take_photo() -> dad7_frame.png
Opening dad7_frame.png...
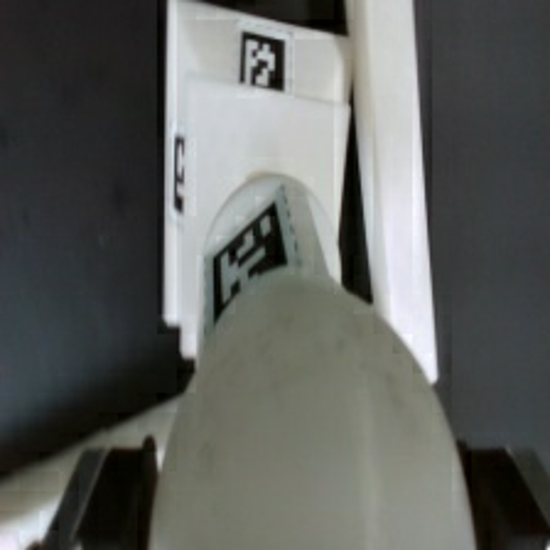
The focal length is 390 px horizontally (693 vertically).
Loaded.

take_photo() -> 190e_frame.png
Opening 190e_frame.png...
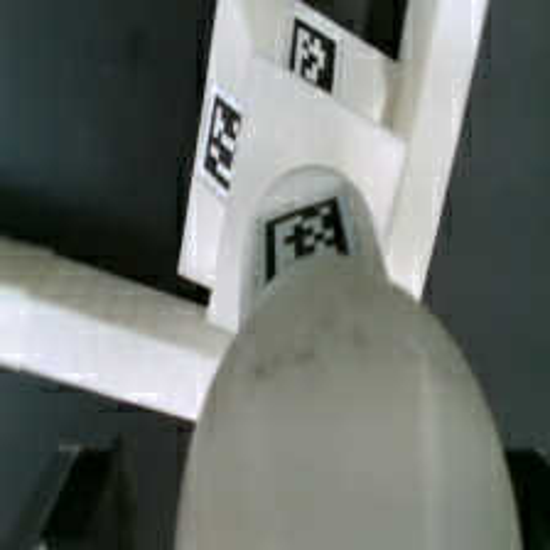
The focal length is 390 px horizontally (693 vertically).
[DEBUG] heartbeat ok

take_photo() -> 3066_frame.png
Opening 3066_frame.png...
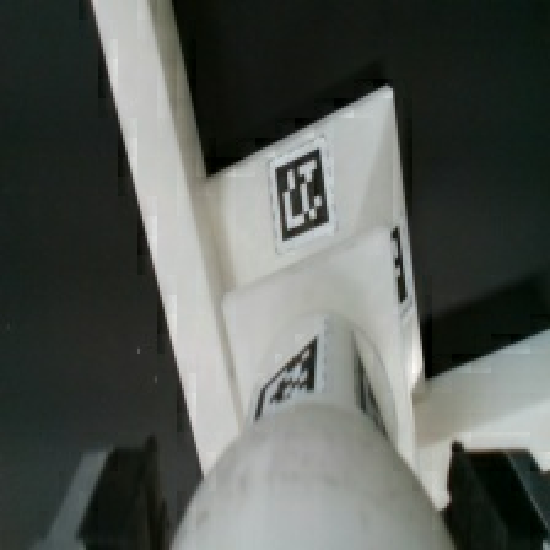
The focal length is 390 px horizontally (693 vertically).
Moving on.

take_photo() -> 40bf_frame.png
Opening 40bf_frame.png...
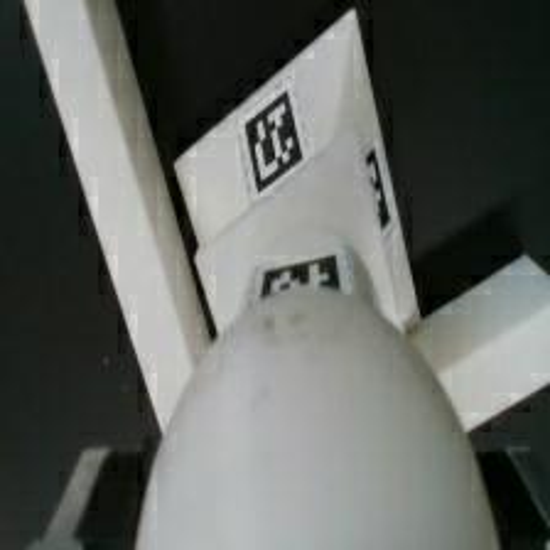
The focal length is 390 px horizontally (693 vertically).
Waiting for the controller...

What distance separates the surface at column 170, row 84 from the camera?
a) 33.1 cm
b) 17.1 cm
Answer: b
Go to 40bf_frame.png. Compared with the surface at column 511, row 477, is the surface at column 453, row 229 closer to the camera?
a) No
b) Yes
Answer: a
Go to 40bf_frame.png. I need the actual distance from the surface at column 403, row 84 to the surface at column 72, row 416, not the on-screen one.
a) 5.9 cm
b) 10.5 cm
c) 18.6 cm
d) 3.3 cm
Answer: c
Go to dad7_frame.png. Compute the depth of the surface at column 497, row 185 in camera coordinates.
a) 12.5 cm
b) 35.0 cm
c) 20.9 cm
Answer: c
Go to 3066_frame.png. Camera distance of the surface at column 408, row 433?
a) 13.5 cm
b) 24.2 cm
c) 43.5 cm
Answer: a
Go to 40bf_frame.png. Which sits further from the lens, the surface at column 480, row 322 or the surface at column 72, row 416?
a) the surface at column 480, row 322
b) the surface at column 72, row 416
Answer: b
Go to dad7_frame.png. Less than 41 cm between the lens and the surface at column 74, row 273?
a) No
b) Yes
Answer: b
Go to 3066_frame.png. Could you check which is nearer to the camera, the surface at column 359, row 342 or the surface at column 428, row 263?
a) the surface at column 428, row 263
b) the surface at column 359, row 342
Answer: b
